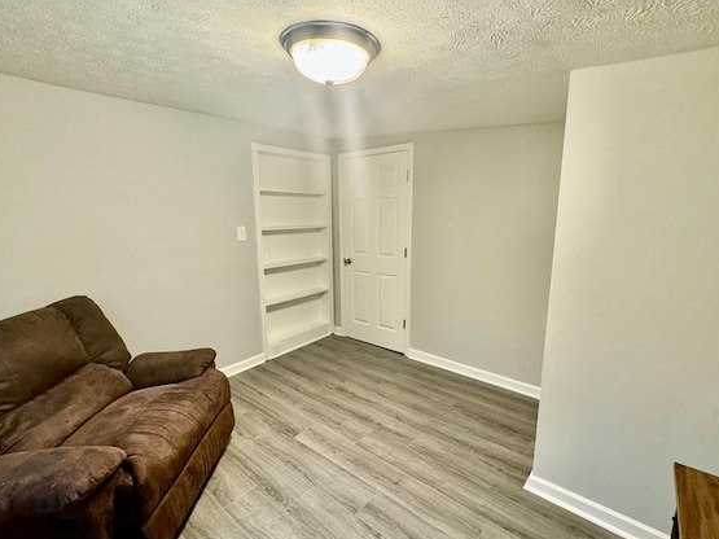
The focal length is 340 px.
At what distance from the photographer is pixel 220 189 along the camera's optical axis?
283cm

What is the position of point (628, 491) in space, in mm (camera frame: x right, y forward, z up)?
(1282, 1673, -1064)

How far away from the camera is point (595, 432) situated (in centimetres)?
174

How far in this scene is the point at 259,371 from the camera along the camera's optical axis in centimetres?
316

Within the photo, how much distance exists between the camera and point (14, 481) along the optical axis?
3.65ft

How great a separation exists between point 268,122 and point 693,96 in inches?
103

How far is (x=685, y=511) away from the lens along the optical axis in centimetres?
92

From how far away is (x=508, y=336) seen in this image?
9.67ft

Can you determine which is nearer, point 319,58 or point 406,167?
point 319,58

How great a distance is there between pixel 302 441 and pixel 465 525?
1.06 m

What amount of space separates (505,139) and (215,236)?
2468 millimetres

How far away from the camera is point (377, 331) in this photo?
376 cm

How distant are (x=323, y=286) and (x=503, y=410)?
2206 mm

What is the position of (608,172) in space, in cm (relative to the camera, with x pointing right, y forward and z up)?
(110, 159, 42)

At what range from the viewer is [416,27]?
129 cm

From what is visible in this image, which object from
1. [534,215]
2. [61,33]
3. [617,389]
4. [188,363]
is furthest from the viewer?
[534,215]

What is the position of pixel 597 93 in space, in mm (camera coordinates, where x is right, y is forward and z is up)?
(1049, 1592, 773)

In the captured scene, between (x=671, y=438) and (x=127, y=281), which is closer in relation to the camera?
(x=671, y=438)

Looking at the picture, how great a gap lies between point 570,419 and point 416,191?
86.5 inches

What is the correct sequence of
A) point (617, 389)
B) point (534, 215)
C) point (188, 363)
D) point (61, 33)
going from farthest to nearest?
point (534, 215), point (188, 363), point (617, 389), point (61, 33)

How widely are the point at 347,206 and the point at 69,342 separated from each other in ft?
8.82

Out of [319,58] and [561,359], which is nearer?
[319,58]

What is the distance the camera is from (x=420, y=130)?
3.10m
